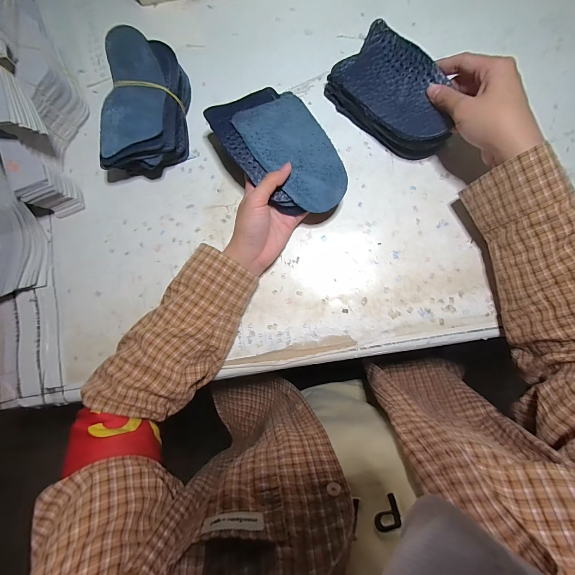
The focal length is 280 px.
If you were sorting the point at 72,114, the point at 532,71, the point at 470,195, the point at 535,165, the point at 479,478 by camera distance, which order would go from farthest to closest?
the point at 72,114, the point at 532,71, the point at 470,195, the point at 535,165, the point at 479,478

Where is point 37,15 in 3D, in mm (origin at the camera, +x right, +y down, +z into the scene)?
(-367, -399, 417)

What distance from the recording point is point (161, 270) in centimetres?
36.0

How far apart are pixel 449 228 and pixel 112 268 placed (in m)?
0.42

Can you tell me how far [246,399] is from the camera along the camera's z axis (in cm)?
52.6

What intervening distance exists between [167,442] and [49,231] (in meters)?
0.77

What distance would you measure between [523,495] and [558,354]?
0.500 feet

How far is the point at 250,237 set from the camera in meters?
0.29

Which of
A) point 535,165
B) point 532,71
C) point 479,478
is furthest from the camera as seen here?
point 532,71

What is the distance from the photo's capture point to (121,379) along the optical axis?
11.06 inches

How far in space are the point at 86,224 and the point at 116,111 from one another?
14.8 cm

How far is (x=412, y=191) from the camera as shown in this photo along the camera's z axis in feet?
1.11

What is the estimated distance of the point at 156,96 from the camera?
32.0 centimetres

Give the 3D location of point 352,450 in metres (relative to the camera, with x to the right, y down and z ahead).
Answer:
(0.057, 0.142, 0.248)

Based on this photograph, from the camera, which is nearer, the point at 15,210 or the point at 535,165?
the point at 535,165

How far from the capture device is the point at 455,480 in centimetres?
18.9

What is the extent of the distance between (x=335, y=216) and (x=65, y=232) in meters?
0.36

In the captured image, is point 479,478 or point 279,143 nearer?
point 479,478

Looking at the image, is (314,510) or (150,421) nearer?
(314,510)

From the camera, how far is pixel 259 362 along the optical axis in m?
0.34

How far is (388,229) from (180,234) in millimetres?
256

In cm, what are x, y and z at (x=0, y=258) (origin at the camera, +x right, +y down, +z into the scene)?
(-35.1, -3.6, 34.8)

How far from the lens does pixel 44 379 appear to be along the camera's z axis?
0.36m
